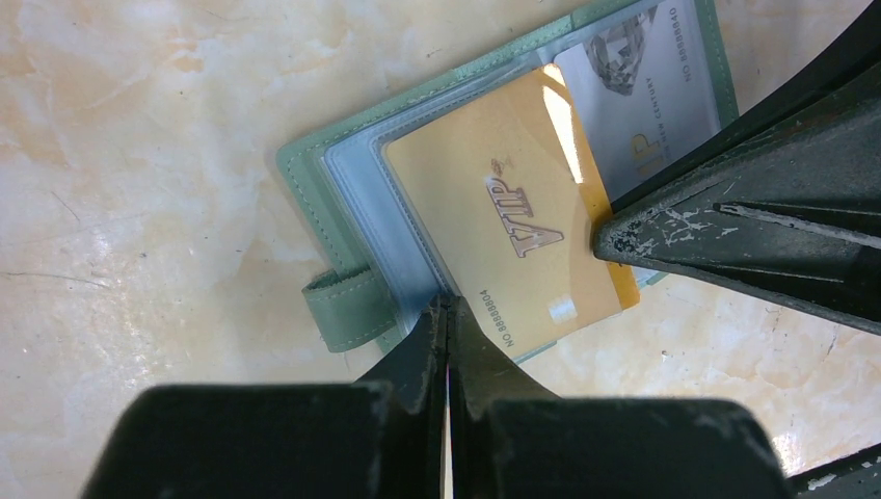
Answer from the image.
Which side of the white VIP card located at column 637, row 70 do I nudge, right or left, so it ends up closer to the middle of the image?
A. right B. left
Answer: A
Would a robot that believes the white VIP card located at column 637, row 70 is further left than the gold card located at column 494, row 166 in this view be mistaken?
A. yes B. no
Answer: A
